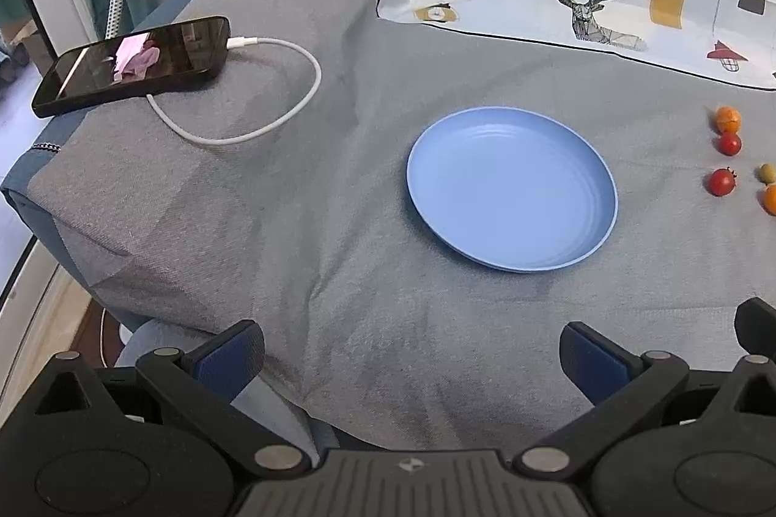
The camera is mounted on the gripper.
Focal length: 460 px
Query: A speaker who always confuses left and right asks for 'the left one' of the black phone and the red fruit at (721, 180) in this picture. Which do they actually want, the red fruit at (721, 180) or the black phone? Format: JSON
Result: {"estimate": "the red fruit"}
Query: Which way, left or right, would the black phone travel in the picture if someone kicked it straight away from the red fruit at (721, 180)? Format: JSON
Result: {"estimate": "left"}
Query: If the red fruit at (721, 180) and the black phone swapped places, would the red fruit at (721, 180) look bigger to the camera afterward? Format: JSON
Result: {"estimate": "yes"}
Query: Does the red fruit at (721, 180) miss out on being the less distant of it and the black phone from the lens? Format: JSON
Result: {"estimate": "yes"}
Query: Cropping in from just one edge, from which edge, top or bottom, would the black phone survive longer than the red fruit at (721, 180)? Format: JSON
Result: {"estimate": "bottom"}
